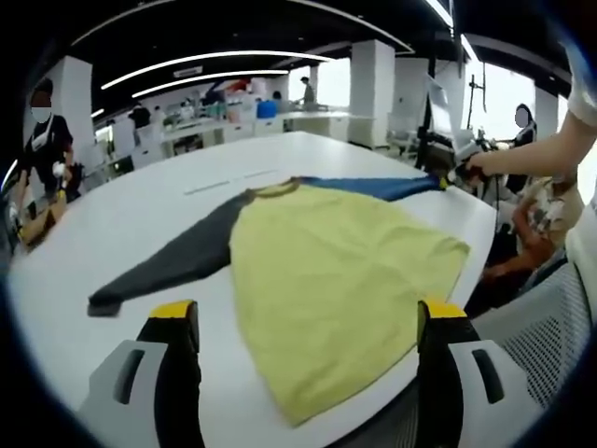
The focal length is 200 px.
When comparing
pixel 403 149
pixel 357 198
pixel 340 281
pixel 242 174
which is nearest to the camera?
pixel 340 281

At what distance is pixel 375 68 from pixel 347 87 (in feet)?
4.286

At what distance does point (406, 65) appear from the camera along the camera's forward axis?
3.095m

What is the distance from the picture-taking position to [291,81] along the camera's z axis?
5.299 metres

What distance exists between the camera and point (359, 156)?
72.4 cm

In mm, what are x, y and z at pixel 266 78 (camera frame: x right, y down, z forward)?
(-1280, -4477, 5002)

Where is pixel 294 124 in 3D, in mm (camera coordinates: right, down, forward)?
(-226, -1734, 3285)

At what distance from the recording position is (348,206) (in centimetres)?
39.2

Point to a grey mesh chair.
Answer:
(541, 327)

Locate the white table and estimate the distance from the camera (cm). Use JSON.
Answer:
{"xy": [140, 224], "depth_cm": 34.2}

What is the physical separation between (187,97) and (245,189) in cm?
620.2

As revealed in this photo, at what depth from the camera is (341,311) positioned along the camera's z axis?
20.8 centimetres

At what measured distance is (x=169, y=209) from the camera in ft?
1.290

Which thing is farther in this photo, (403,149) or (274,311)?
(403,149)

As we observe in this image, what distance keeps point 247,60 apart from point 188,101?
2102 mm

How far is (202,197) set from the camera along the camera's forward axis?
44.1 cm

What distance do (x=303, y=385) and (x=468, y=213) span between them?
51.9 cm

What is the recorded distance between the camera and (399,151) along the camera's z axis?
119.99 inches

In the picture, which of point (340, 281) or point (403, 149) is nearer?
point (340, 281)
